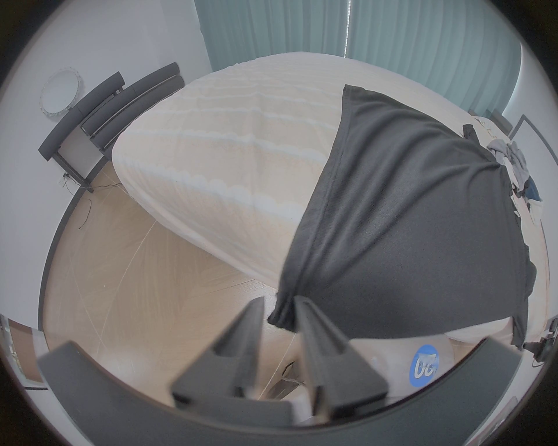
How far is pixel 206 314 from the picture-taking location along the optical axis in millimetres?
456

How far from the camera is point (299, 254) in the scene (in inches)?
4.44

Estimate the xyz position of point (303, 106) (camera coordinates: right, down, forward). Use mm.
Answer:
(44, -199, 216)

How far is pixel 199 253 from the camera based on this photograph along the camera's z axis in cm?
55.1

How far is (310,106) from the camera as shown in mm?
215

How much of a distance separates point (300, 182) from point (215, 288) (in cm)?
51.0

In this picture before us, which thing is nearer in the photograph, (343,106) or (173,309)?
(343,106)

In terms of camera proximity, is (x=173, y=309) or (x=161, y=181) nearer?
(x=161, y=181)

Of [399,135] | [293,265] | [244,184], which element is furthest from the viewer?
[399,135]

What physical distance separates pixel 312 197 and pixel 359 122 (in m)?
0.163

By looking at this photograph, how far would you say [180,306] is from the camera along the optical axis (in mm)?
465

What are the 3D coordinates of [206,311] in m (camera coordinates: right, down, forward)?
(-0.255, 0.317, 0.460)

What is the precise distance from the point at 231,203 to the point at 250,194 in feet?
0.070

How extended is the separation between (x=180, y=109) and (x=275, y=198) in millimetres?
336

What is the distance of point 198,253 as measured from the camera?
0.552 metres

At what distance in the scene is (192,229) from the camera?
0.248 metres

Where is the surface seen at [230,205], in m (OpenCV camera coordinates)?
(-0.048, -0.018, 0.148)

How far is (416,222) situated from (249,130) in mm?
224

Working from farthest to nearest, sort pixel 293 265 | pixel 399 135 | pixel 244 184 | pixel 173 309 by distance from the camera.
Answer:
pixel 173 309, pixel 399 135, pixel 244 184, pixel 293 265

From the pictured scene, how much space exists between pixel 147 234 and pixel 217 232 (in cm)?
70.4

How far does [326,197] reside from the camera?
0.130 metres

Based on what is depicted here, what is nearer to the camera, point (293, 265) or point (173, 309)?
point (293, 265)

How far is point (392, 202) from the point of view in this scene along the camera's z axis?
0.123m
